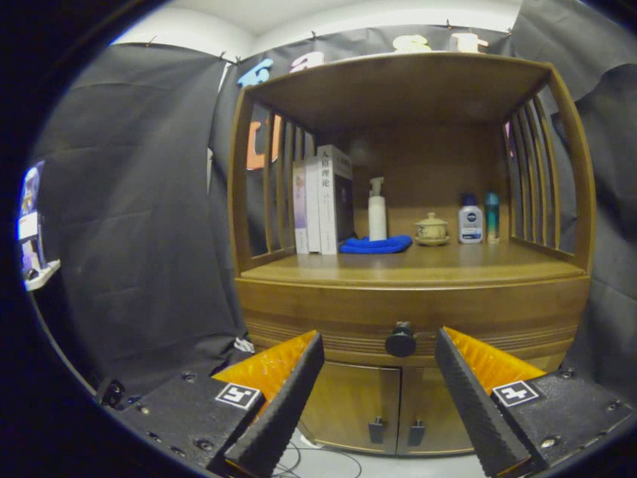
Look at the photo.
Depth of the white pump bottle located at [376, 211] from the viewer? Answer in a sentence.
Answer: The white pump bottle located at [376, 211] sits about 61.4 cm away.
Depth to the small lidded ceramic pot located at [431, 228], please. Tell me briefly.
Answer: Close to 53.1 cm.
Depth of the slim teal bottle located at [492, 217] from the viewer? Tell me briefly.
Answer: Depth: 52.2 cm.
